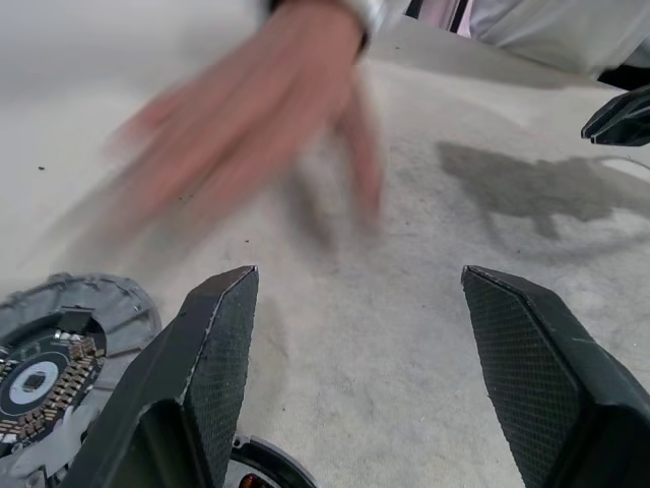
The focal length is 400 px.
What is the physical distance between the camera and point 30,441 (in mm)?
112

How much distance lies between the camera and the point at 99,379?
0.400 ft

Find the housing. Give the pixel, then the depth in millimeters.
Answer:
(56, 367), 124 millimeters

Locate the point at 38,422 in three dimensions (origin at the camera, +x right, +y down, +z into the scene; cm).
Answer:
(-8.2, 5.1, 11.4)

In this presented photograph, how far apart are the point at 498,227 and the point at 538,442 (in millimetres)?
186

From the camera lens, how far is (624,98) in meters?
0.233

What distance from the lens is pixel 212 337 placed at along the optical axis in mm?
69

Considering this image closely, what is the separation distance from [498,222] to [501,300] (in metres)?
0.172

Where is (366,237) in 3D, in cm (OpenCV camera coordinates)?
(2.2, -0.4, 21.2)

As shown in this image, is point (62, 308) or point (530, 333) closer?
point (530, 333)

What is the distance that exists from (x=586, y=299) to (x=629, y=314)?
22 mm

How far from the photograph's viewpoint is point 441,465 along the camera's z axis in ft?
0.454

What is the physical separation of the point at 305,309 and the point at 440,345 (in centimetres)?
6.0

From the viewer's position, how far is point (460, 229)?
230 millimetres

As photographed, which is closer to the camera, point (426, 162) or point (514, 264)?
point (514, 264)

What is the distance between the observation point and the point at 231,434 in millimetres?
78

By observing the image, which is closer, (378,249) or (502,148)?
(378,249)

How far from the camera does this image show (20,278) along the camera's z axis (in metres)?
0.164
